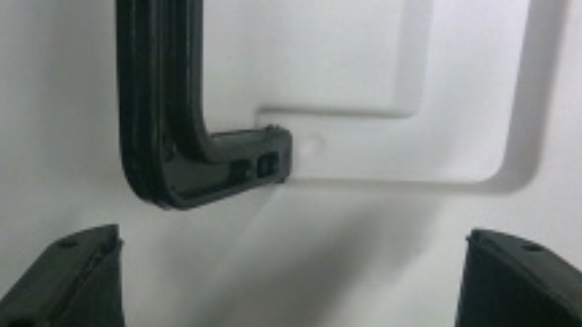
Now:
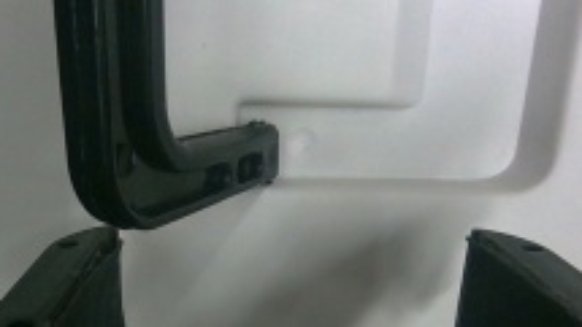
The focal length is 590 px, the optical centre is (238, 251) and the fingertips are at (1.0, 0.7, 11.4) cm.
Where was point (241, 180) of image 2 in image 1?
[259, 175]
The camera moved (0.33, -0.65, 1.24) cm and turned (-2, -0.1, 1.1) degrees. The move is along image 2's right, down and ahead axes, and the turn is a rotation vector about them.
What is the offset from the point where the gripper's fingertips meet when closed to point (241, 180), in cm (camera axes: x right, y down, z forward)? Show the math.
Match in image 1: (259, 175)
Lens distortion: small
With the camera's turn undone = (259, 175) rotated by (2, 0.1, -1.1) degrees = (258, 154)
Parallax in y = 154 - 180 = -26 px
Pixels from centre = 154 - 251 = -97 px
Depth = (focal length * move down - pixels from centre * move ahead) / parallax = (590 * (-0.65) - (-97) * 1.24) / (-26) = (-383.5 - (-120.28)) / (-26) = -263.22 / (-26) = 10.1 cm
Right of the camera = (x - centre x) * depth / focal length = (241 - 238) * 10.1 / 590 = 0.1 cm
Down from the camera = (y - centre y) * depth / focal length = (180 - 251) * 10.1 / 590 = -1.2 cm
Offset = (right, down, depth) - fingertips = (0.1, -1.2, 10.1) - (1.0, 0.7, 11.4) = (-0.9, -1.9, -1.3) cm
Would the fingertips close on that exact spot? no
